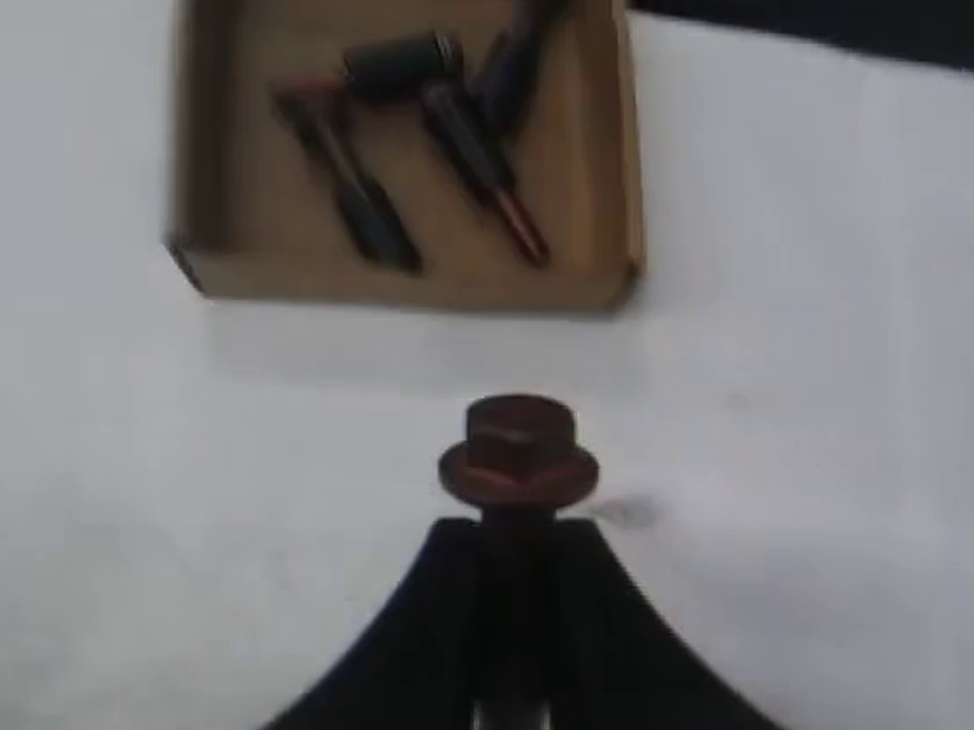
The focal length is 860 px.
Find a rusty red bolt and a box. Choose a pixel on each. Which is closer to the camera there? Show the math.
Rusty red bolt: at (516, 457), depth: about 10.2 cm
Box: at (408, 285), depth: about 29.5 cm
Compare the depths: 10.2 < 29.5
Closer to the camera: rusty red bolt
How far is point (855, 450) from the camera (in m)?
0.32
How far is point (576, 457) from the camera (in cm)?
10.6
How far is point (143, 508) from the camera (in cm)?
28.2
